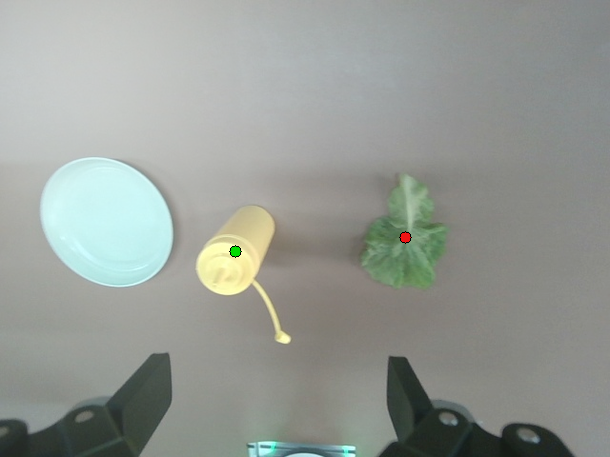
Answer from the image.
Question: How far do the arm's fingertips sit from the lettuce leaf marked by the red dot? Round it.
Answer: 0.39 meters

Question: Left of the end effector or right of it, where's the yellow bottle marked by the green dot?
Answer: Left

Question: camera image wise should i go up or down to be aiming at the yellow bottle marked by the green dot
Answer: Up

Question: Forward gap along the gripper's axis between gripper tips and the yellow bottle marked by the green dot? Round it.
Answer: 0.23 meters

